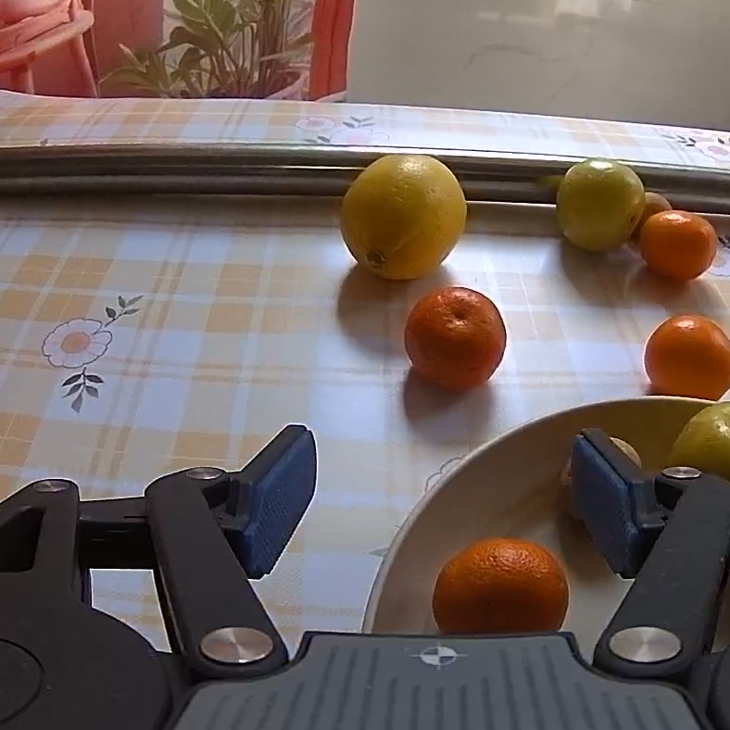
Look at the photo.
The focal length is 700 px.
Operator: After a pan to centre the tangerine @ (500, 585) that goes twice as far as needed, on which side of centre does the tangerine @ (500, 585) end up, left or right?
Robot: left
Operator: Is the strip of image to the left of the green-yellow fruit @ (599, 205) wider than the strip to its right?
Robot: yes
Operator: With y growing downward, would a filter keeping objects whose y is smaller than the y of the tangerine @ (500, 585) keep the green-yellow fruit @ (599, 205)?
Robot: yes
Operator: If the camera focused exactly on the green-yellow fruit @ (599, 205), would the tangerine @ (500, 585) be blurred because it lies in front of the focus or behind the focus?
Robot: in front of the focus
